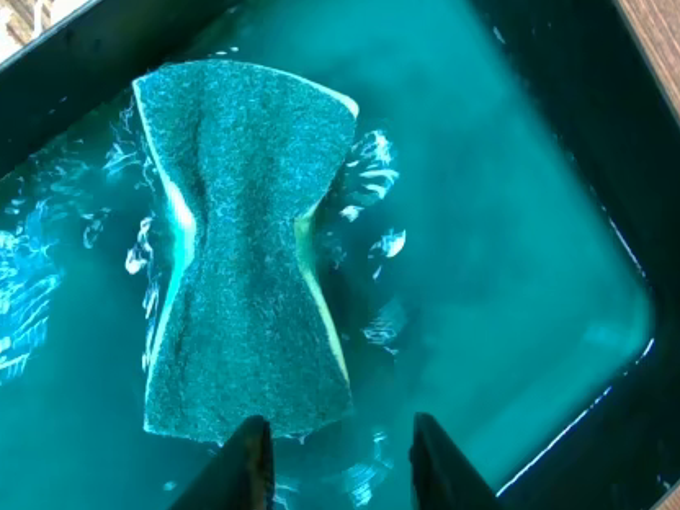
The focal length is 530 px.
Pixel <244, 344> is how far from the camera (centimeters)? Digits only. 12.6
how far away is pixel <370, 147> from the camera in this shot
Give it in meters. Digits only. 0.158
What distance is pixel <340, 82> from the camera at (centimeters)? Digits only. 15.4
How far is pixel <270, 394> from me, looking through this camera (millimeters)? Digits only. 128
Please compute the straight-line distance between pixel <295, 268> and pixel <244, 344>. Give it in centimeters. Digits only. 2.1
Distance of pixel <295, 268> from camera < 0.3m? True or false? true
